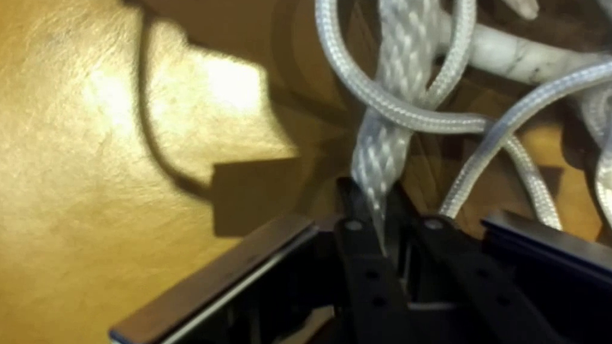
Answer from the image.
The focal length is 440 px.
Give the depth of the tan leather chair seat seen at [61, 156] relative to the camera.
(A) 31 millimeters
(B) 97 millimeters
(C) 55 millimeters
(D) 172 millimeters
(D) 172 millimeters
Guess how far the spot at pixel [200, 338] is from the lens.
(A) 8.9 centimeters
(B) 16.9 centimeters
(A) 8.9 centimeters
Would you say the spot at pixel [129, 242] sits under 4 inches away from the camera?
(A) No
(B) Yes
(A) No
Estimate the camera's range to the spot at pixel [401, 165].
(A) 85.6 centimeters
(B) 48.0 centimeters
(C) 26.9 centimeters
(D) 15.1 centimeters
(D) 15.1 centimeters
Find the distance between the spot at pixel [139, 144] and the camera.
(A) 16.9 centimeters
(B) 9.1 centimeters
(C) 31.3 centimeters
(A) 16.9 centimeters
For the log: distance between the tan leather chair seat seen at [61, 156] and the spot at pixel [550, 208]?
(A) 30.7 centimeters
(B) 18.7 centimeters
(B) 18.7 centimeters
